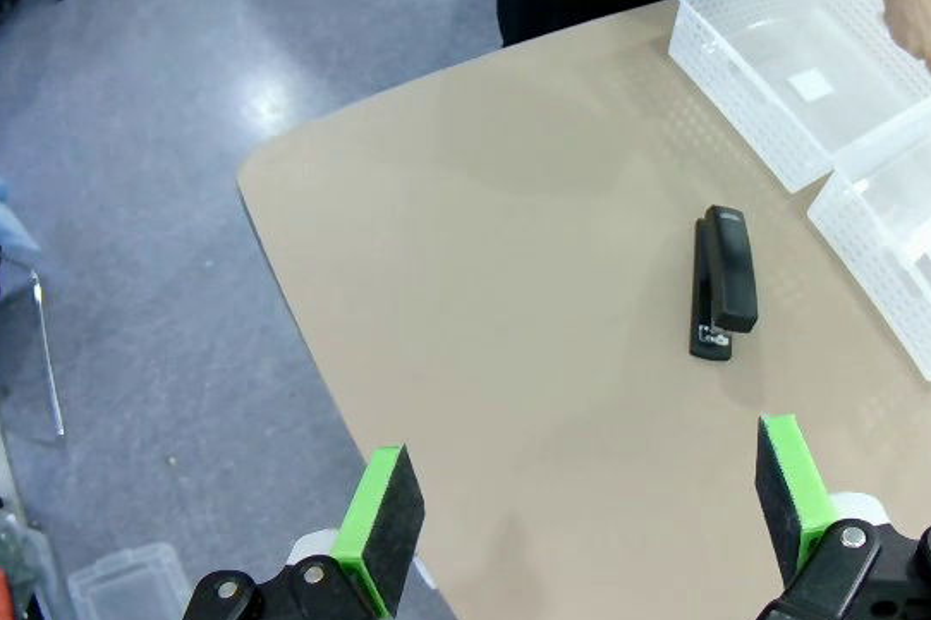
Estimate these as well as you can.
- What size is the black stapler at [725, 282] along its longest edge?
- About 11.8 cm.
